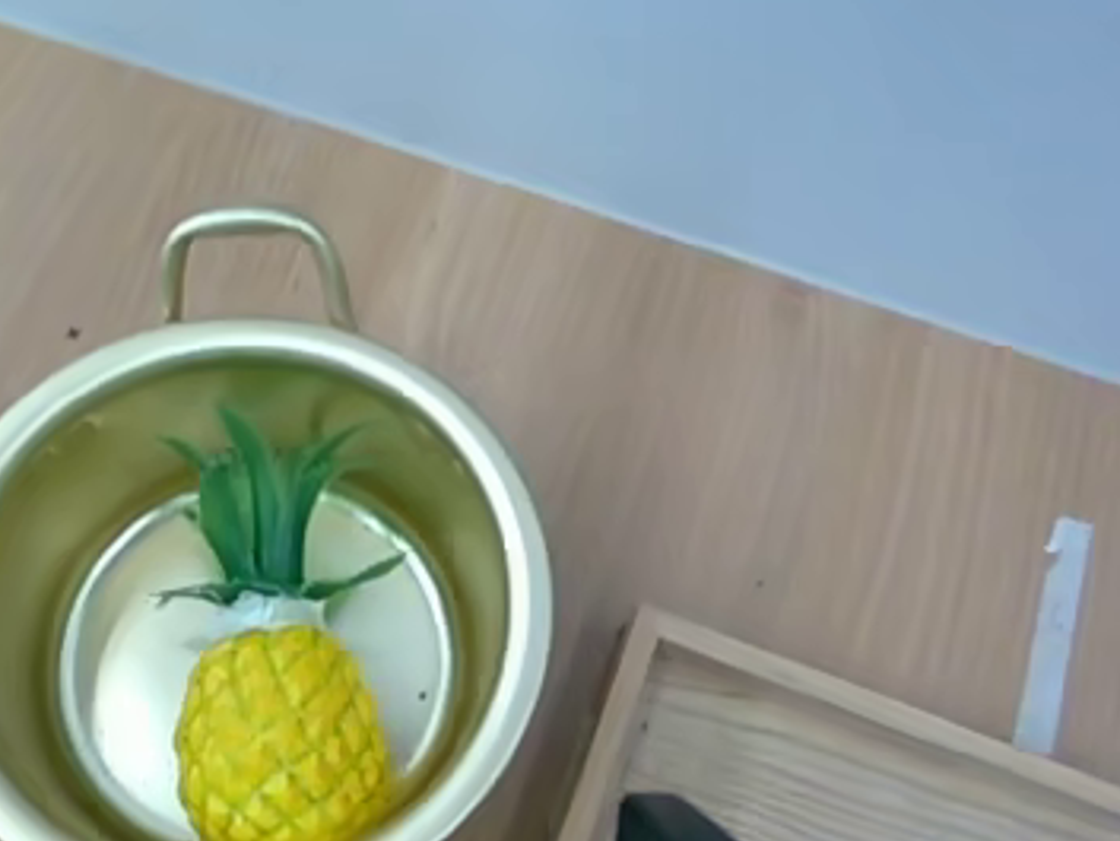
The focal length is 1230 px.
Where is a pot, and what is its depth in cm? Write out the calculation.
Pixel: (46, 658)
Endpoints: (1, 417), (442, 837)
Size in pixels = sqrt((442 - 1)**2 + (837 - 417)**2) = 609 px
True size ~ 16.6 cm
Depth = focal length * true size / size in pixels = 1230 * 16.6 / 609 = 33.5 cm
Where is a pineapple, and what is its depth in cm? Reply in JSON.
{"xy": [280, 734], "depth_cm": 31.8}
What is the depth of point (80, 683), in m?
0.38
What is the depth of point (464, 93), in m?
0.43
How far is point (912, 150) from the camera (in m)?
0.37
